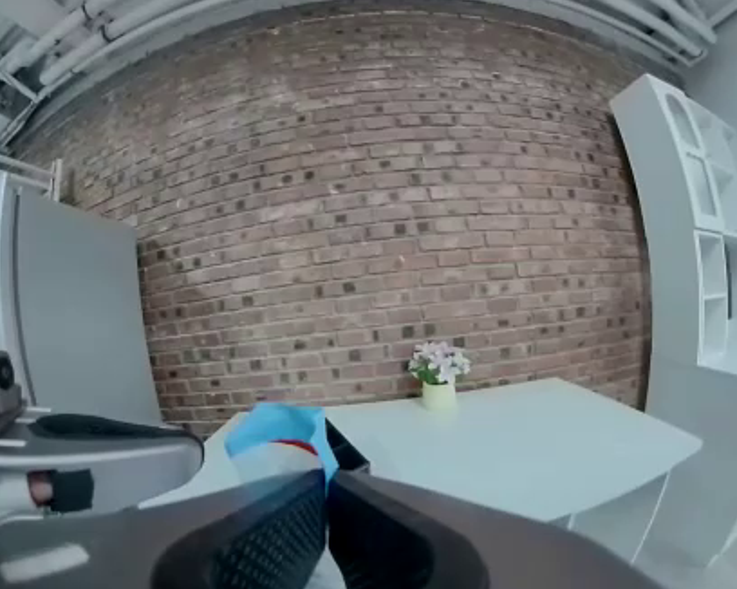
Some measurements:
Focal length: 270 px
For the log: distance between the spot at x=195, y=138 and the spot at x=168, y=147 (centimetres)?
approx. 13.0cm
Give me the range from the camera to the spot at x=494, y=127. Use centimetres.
approx. 97.3cm
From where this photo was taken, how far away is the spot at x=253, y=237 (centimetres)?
approx. 90.4cm
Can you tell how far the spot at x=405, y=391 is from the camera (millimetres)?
approx. 912mm
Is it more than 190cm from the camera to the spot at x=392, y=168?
nope
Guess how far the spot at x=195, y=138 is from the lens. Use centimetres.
approx. 90.7cm
